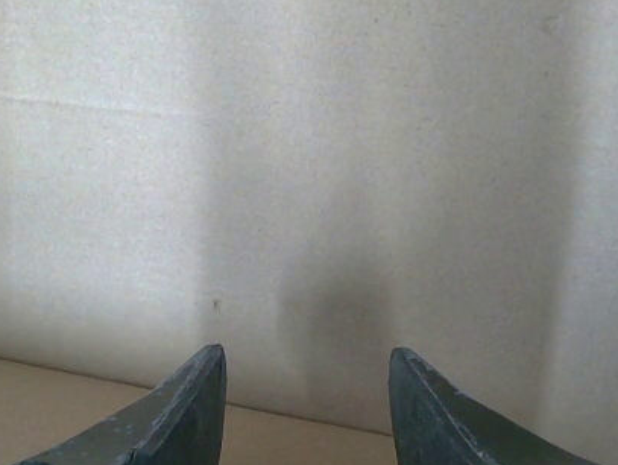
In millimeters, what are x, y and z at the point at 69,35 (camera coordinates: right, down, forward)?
(-69, -57, 177)

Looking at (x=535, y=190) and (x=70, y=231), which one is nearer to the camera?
(x=535, y=190)

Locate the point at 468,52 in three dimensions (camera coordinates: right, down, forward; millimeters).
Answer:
(40, -45, 155)

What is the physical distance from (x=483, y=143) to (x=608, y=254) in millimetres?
43

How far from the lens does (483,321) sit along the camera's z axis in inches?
6.39

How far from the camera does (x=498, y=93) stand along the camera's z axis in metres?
0.154

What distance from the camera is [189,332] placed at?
0.181m

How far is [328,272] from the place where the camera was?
0.170m

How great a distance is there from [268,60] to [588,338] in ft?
0.376

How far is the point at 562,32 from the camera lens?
0.491 feet

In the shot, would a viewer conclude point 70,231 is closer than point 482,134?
No

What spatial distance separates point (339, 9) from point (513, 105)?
0.169 feet

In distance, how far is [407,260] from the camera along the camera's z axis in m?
0.165

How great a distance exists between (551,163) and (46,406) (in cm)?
15.6

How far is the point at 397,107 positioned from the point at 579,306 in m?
0.072

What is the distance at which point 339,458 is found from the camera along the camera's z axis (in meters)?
0.159

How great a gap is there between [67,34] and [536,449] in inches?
6.49

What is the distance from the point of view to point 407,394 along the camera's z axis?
0.395 ft

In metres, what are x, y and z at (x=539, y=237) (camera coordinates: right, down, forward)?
(0.061, 0.002, 0.157)

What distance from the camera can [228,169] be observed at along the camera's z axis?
0.564ft
